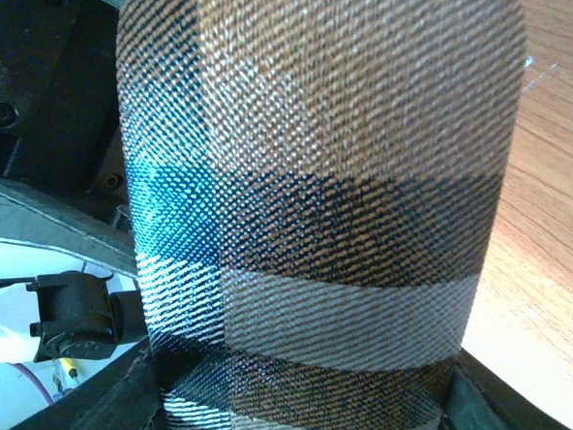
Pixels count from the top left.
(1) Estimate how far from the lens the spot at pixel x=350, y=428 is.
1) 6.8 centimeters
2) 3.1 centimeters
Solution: 1) 6.8 centimeters
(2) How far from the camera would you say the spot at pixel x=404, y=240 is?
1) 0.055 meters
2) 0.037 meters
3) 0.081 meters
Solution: 1) 0.055 meters
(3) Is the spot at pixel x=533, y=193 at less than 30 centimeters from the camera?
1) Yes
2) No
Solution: 1) Yes
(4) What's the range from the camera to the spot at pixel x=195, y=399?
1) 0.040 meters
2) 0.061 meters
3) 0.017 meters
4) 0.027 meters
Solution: 2) 0.061 meters
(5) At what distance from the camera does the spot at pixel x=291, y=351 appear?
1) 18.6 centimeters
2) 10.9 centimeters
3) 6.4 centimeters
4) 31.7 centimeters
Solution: 3) 6.4 centimeters
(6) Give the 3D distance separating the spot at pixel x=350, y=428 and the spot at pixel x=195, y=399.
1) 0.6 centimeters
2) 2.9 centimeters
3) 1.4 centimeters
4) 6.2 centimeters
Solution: 2) 2.9 centimeters
